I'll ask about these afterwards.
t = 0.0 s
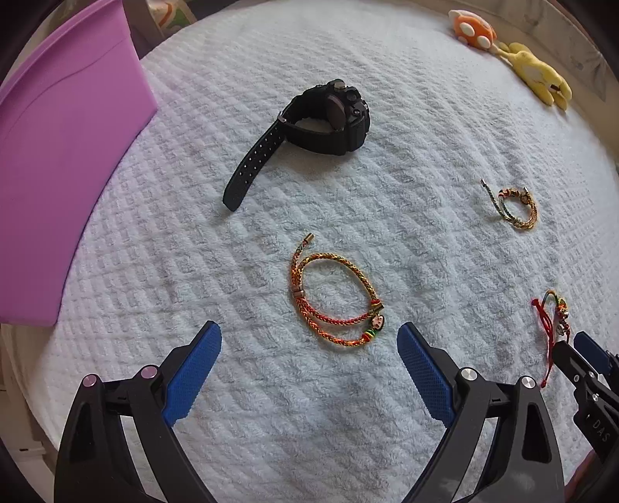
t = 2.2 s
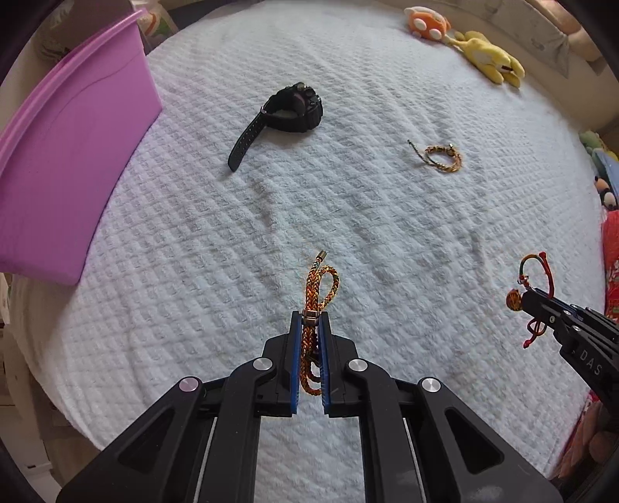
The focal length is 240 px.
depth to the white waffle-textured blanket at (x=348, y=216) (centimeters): 22.1
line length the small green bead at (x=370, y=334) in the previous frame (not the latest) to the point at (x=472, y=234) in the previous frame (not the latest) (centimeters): 11.1
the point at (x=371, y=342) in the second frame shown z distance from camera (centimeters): 18.9
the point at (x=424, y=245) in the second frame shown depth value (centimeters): 21.3
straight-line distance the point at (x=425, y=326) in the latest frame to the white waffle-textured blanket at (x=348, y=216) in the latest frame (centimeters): 12.7
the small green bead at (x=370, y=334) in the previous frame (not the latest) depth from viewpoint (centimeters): 13.2
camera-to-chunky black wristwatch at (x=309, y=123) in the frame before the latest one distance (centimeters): 18.4
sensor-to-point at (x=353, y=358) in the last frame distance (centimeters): 8.5
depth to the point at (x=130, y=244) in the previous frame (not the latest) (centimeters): 15.6
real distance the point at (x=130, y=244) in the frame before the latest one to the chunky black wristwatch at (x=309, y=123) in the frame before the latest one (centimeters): 18.5
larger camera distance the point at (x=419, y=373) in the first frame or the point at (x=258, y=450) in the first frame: point at (x=258, y=450) in the first frame
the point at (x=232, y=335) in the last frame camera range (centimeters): 18.7
